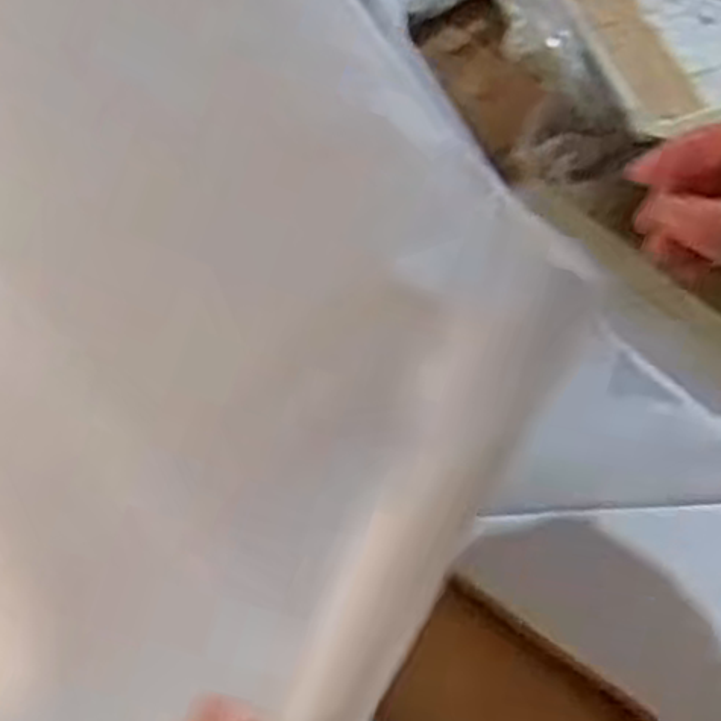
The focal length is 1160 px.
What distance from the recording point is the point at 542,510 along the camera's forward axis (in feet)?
1.784

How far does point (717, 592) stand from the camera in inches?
20.34

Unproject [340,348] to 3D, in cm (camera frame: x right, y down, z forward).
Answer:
(-0.9, -0.5, 51.9)

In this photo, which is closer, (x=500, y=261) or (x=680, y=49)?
(x=500, y=261)

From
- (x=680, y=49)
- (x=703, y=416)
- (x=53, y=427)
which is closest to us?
(x=53, y=427)

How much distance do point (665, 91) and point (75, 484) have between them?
392 millimetres

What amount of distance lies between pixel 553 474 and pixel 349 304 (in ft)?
0.406

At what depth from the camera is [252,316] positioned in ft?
1.682

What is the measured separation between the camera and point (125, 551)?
51.2 centimetres

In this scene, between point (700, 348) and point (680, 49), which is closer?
point (700, 348)

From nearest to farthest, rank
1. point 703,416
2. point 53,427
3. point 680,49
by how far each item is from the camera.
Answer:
point 53,427 < point 703,416 < point 680,49

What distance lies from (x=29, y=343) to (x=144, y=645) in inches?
5.57

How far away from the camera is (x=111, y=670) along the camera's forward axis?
505 mm

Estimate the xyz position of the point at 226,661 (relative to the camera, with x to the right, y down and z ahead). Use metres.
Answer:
(-0.060, 0.136, 0.512)

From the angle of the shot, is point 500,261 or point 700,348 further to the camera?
point 700,348

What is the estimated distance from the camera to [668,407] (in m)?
0.565

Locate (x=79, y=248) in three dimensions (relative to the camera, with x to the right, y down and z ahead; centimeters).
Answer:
(-11.9, -4.7, 50.3)

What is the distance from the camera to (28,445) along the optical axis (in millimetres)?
506

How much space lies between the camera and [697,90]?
666 mm

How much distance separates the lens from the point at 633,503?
0.543 meters

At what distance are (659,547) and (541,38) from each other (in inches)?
12.68

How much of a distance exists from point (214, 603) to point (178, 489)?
5.4cm

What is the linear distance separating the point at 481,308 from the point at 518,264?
0.083 feet
